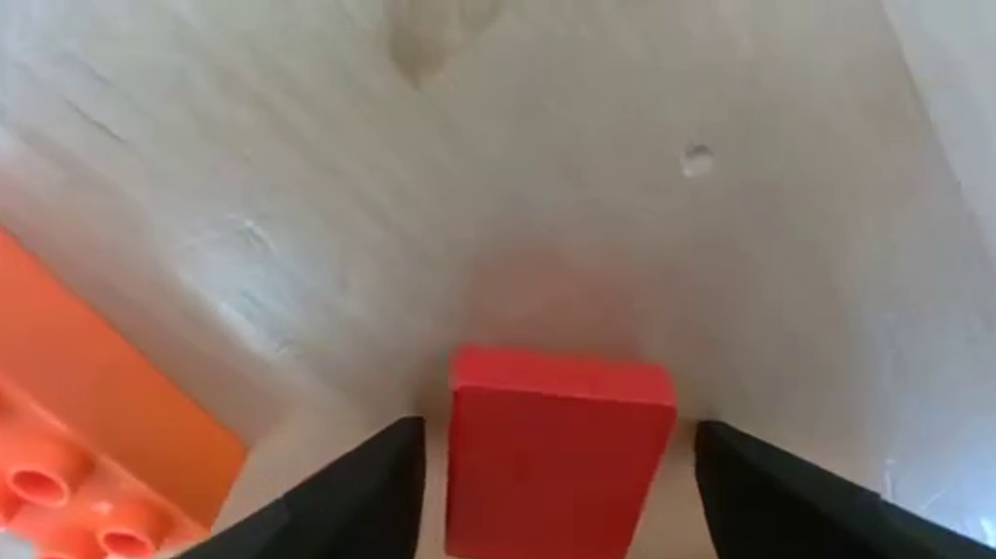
[request] If the orange block located at (74, 458) and the red block located at (563, 420) traded places in a tray, with the orange block located at (74, 458) moving to where the red block located at (563, 420) is, which way in the image would the orange block located at (74, 458) move, left or right?
[reply] right
[request] If arms enter from the left and right edges of the photo and the nearer arm always does the grasp, should the right arm take the orange block located at (74, 458)?
[reply] no
